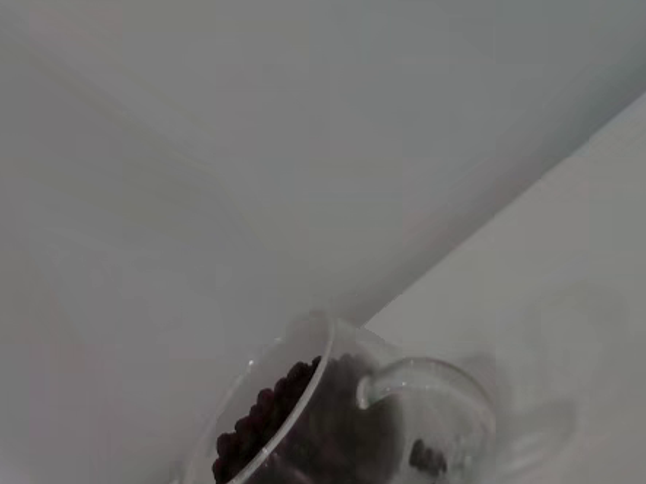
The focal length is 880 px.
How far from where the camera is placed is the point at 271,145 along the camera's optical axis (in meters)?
0.478

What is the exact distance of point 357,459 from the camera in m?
0.284

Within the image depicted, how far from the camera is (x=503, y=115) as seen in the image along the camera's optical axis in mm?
465

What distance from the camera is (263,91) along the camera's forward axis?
1.521 ft

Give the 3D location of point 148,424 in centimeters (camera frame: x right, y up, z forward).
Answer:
(-11.4, -11.9, 57.8)

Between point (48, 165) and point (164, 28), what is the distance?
0.344 feet

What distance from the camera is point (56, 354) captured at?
0.551 m

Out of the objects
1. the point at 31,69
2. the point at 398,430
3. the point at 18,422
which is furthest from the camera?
the point at 18,422

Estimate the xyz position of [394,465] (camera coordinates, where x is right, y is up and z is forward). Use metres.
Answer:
(0.023, -0.073, 0.291)

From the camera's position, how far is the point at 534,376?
34.9cm

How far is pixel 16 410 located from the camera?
0.574 metres

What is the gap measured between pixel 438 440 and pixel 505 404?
0.062 metres

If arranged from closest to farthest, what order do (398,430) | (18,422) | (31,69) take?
1. (398,430)
2. (31,69)
3. (18,422)

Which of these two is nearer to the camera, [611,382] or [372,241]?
[611,382]

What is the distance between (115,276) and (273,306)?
0.095 meters

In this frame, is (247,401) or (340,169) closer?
(247,401)

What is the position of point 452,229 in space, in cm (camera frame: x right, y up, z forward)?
(7.3, 0.7, 50.0)

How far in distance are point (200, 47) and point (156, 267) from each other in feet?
0.449

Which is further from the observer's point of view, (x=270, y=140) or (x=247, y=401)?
(x=270, y=140)

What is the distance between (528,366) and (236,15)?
0.225 m

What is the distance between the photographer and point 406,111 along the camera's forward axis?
18.35 inches

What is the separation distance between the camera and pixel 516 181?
48.4 cm

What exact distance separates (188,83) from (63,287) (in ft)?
0.501
